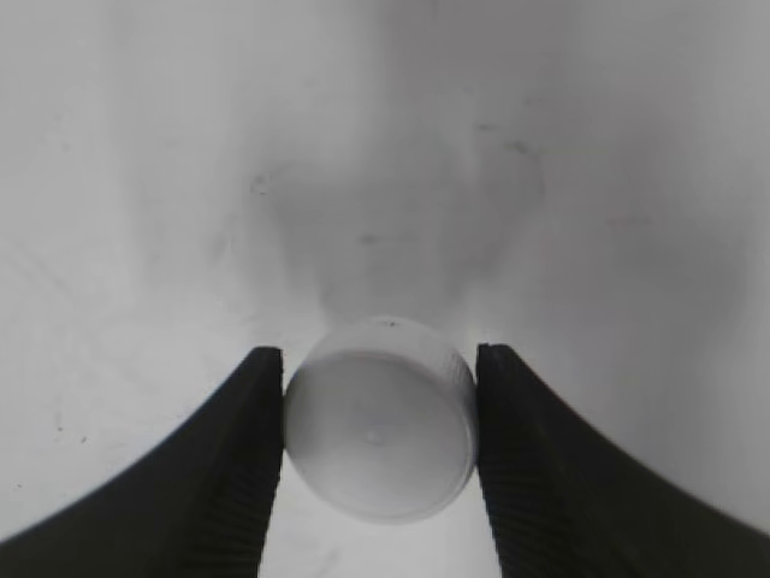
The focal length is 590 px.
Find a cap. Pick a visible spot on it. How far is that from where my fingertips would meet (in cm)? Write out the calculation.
Where the fingertips would meet: pixel (382, 390), depth ≈ 12.1 cm
Cap: pixel (379, 428), depth ≈ 11.3 cm
Forward = object depth - fingertip depth = 11.3 - 12.1 = -0.8 cm
Right of the fingertips ≈ 0.0 cm
Down from the fingertips ≈ 0.5 cm
Distance = √(forward² + right² + down²) = √((-0.8)² + 0.0² + 0.5²) = 0.9 cm
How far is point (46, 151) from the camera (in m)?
0.139
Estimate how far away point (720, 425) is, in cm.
14.1
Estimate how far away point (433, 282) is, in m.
0.139
